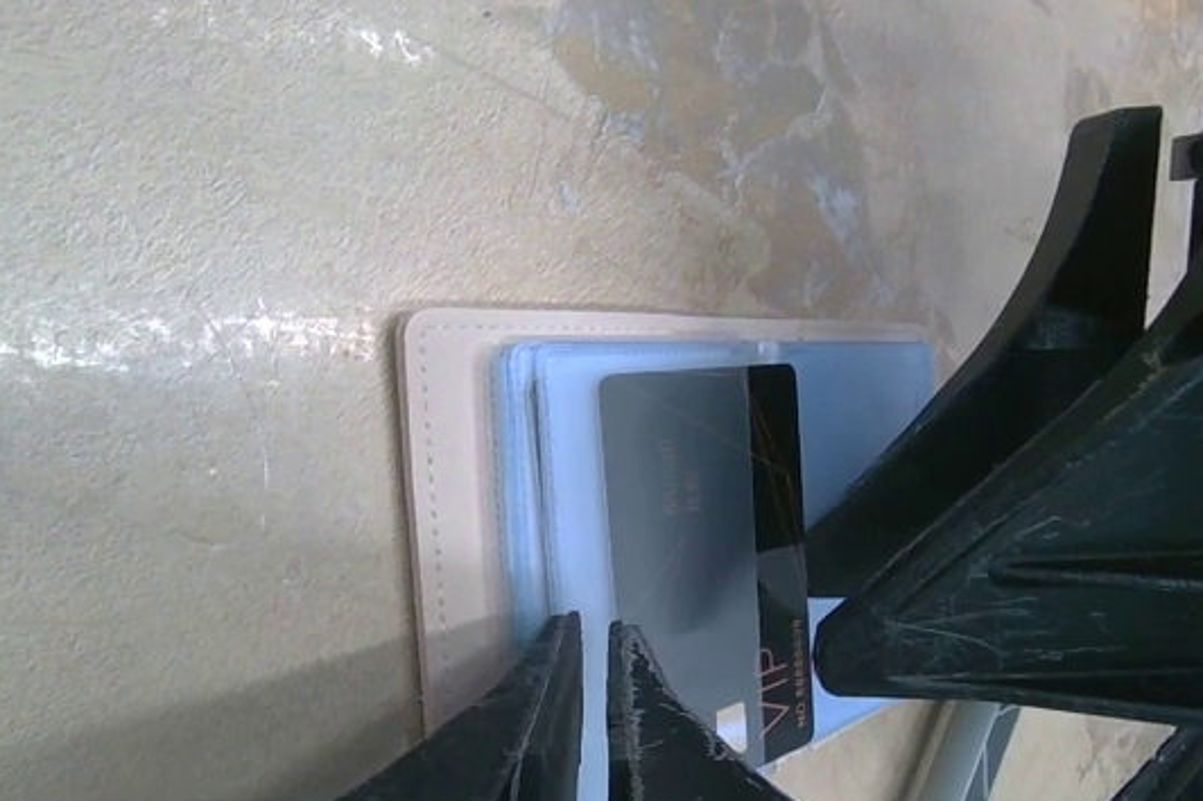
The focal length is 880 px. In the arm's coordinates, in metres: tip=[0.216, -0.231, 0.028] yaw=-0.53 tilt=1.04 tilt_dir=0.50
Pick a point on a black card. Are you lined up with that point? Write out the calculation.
Black card: pixel (699, 444)
Spot straight below the gripper: (531, 628)
Error right in the image ≈ 0.031 m
Error up in the image ≈ 0.034 m
Image right, in the arm's axes = (cos(yaw), sin(yaw)) = (cos(-0.53), sin(-0.53)) = (0.863, -0.506)
Image up, in the arm's axes = (-sin(yaw), cos(yaw)) = (0.506, 0.863)
Move = error right × image right + error up × image up = 0.031 × (0.863, -0.506) + 0.034 × (0.506, 0.863) = (0.044, 0.014) m
Goal = tip + move = (0.216, -0.231) + (0.044, 0.014) = (0.260, -0.217) m
Distance to move = √(0.044² + 0.014²) = 0.046 m
Lined up (within 0.02 m)? 0.046 ≥ 0.02, so no
